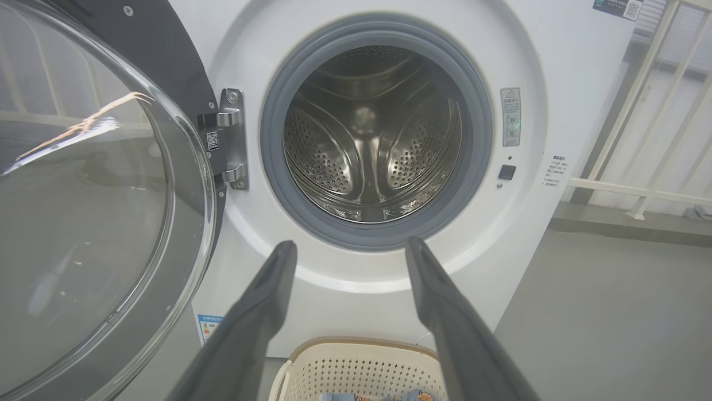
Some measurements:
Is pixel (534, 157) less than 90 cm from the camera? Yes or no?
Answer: yes
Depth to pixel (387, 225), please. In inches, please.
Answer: 19.5 in, roughly.
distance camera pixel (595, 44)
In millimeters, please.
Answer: The depth is 326 mm.
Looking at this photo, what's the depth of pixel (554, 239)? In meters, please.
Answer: Its depth is about 1.173 m.
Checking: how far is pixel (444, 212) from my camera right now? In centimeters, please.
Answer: Close to 44.9 cm.
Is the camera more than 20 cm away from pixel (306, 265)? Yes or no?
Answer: yes
